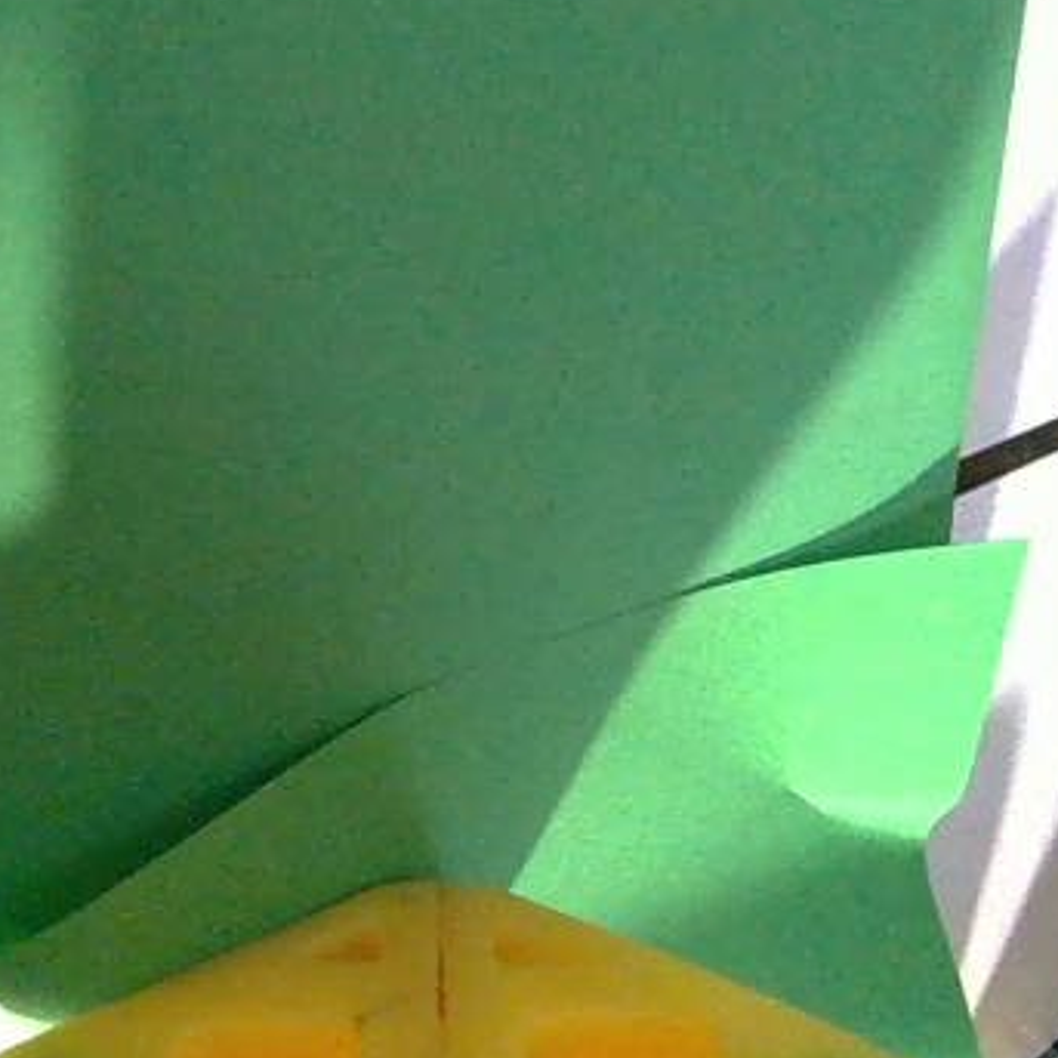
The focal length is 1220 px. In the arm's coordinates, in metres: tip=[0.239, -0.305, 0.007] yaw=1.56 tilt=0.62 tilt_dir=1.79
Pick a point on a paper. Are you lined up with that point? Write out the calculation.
Paper: pixel (288, 309)
Spot straight below the gripper: (420, 942)
Offset right in the picture ≈ -0.010 m
Offset up in the picture ≈ 0.050 m
Picture right, in the arm's axes = (cos(yaw), sin(yaw)) = (cos(1.56), sin(1.56)) = (0.011, 1.000)
Picture up, in the arm's axes = (-sin(yaw), cos(yaw)) = (-1.000, 0.011)
Move = offset right × picture right + offset up × picture up = -0.010 × (0.011, 1.000) + 0.050 × (-1.000, 0.011) = (-0.050, -0.009) m
New position = tip + move = (0.239, -0.305) + (-0.050, -0.009) = (0.189, -0.314) m
Length of the move = √((-0.050)² + (-0.009)²) = 0.051 m
Lined up (within 0.02 m)? 0.051 ≥ 0.02, so no
